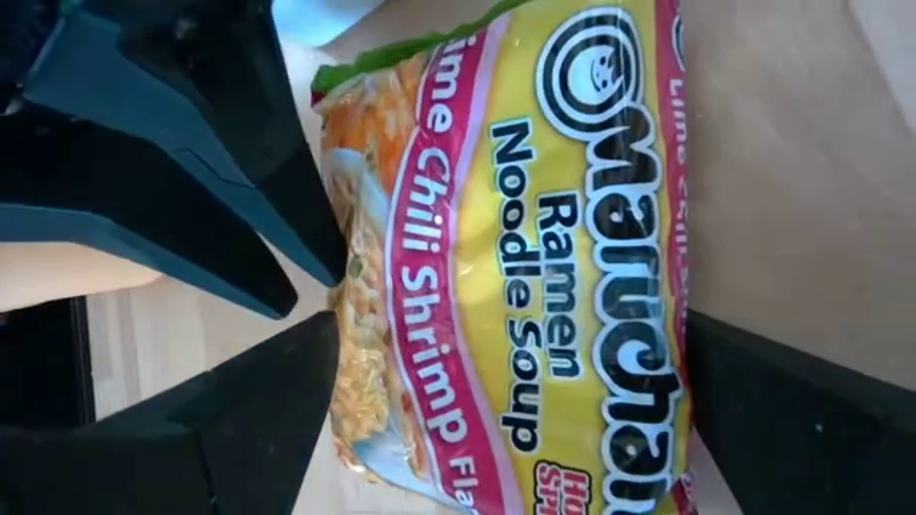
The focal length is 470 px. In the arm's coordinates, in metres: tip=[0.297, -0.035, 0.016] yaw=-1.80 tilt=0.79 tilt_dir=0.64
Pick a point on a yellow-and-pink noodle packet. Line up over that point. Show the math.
Yellow-and-pink noodle packet: pixel (546, 258)
Where the gripper would land: (503, 336)
Error right in the image ≈ 0.017 m
Error up in the image ≈ 0.015 m
Image right, in the arm's axes = (cos(yaw), sin(yaw)) = (cos(-1.80), sin(-1.80)) = (-0.227, -0.974)
Image up, in the arm's axes = (-sin(yaw), cos(yaw)) = (0.974, -0.227)
Move = error right × image right + error up × image up = 0.017 × (-0.227, -0.974) + 0.015 × (0.974, -0.227) = (0.011, -0.020) m
Goal = tip + move = (0.297, -0.035) + (0.011, -0.020) = (0.308, -0.055) m
Length of the move = √(0.011² + (-0.020)²) = 0.023 m
Already lined up (within 0.02 m)? 0.023 ≥ 0.02, so no
